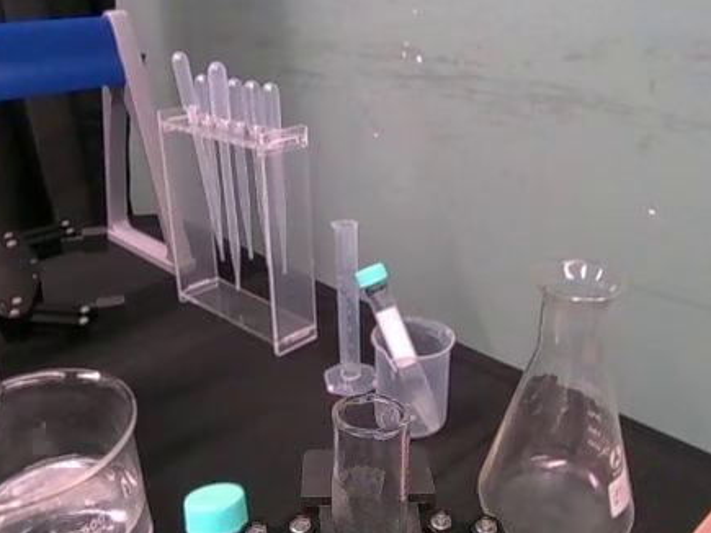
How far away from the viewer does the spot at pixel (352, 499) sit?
The depth is 14.7 centimeters.
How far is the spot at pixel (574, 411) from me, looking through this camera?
Roughly 33.8 centimeters.
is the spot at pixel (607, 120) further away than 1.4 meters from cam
nope
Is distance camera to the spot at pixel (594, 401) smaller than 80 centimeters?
yep
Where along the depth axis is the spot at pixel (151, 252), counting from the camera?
Looks like 74.3 centimeters.
